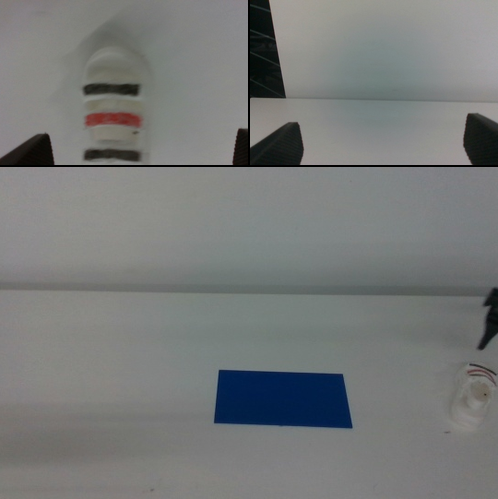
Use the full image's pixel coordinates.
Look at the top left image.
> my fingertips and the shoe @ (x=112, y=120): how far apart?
About 51 mm from the shoe @ (x=112, y=120).
